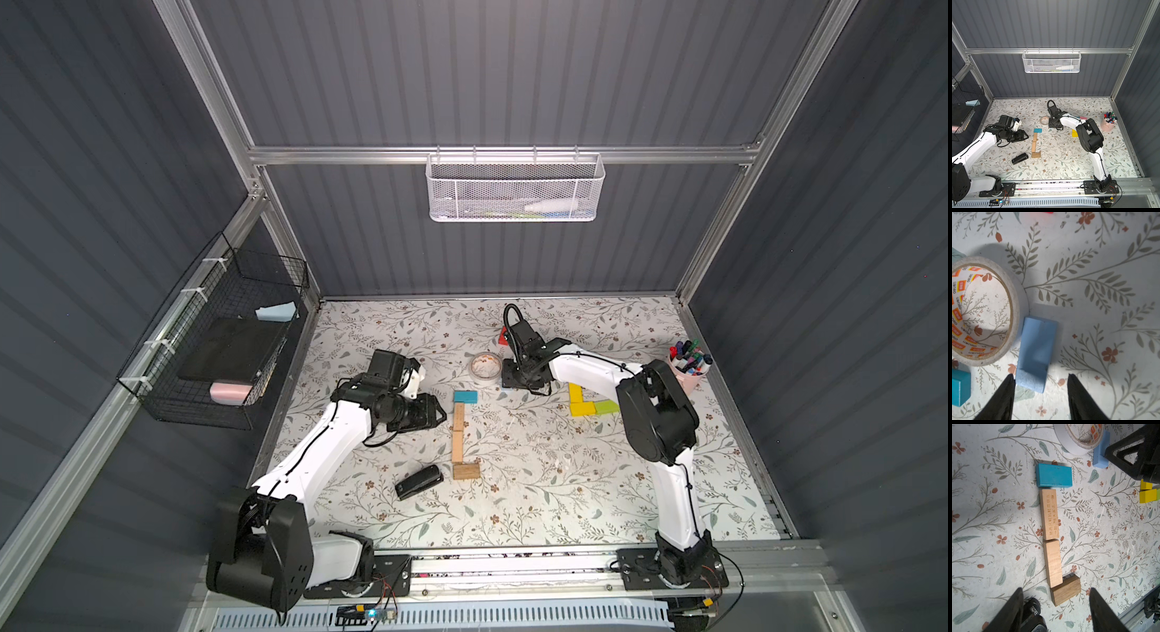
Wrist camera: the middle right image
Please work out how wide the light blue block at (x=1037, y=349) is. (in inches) 1.1 inches.
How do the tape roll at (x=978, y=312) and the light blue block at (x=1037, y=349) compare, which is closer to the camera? The light blue block.
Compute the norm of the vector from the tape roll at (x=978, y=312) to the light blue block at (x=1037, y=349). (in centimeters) 8.0 centimeters.
